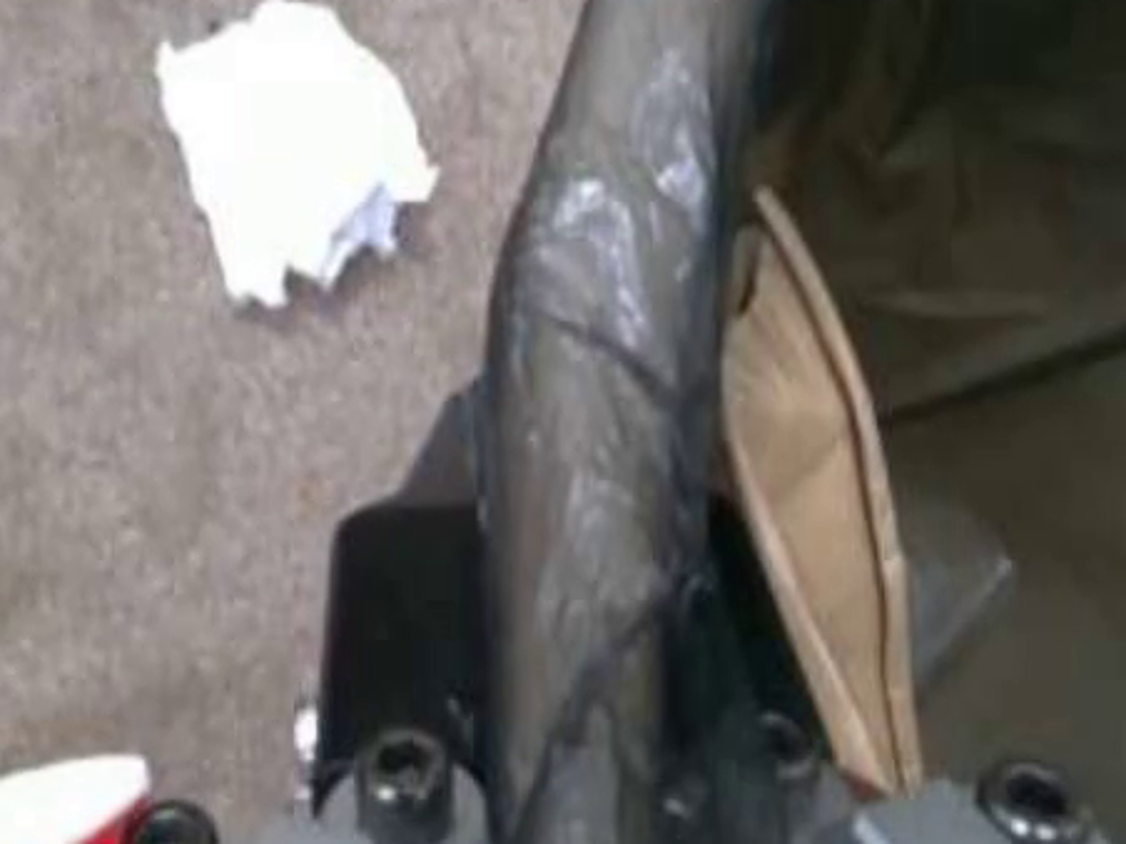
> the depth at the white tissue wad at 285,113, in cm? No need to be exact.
approx. 49 cm
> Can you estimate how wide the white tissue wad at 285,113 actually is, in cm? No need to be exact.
approx. 9 cm
